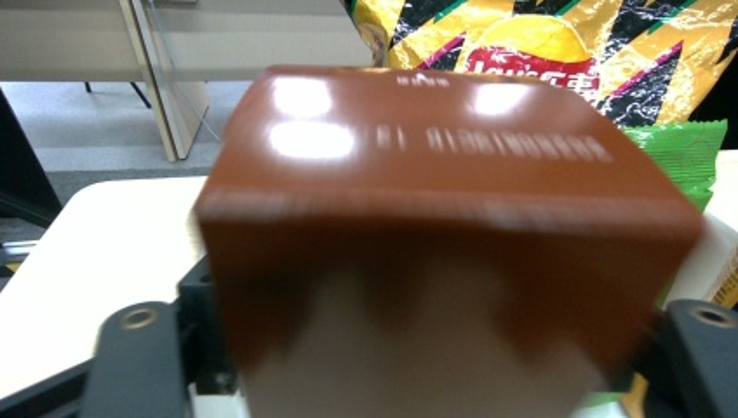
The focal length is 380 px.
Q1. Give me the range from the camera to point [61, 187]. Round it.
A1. 54 in.

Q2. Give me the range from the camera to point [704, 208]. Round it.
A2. 6 in.

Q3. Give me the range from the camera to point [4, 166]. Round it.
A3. 36 in.

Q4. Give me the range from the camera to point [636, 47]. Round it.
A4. 6 in.

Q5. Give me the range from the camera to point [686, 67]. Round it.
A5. 6 in.

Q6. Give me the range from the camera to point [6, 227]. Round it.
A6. 47 in.

